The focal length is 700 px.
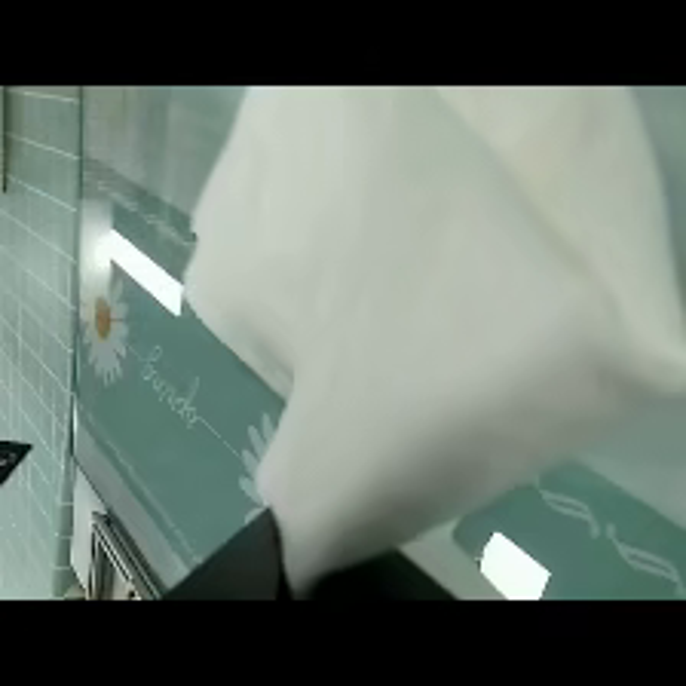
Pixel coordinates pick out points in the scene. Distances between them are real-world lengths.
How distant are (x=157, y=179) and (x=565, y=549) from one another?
0.39 meters

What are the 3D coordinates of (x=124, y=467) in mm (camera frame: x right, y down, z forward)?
(-170, 84, 685)

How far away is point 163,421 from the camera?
23.06 inches

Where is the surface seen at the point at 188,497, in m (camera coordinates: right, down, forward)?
(-0.088, 0.094, 0.566)

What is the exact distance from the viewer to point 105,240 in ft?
2.07

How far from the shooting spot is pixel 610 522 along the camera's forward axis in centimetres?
25.2

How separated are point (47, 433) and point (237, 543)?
80.3cm

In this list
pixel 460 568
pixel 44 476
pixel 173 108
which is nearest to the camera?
pixel 460 568

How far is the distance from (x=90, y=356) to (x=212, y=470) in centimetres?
26.7

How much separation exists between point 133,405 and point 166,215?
19.8 cm

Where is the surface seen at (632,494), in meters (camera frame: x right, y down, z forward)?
(0.115, 0.039, 0.243)

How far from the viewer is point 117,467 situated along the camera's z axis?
0.70 metres

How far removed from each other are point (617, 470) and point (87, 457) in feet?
2.11

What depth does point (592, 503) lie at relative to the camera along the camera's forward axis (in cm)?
25.7

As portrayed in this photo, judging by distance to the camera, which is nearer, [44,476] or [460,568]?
[460,568]

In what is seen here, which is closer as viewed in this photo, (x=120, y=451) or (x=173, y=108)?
(x=173, y=108)

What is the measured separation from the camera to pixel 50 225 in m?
0.76

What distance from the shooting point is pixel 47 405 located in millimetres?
883

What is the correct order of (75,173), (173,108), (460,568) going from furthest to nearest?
(75,173) → (173,108) → (460,568)

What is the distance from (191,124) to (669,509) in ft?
1.19

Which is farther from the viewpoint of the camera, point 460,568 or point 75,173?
point 75,173

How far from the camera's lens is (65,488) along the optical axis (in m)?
0.85

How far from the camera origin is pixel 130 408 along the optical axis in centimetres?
64.7
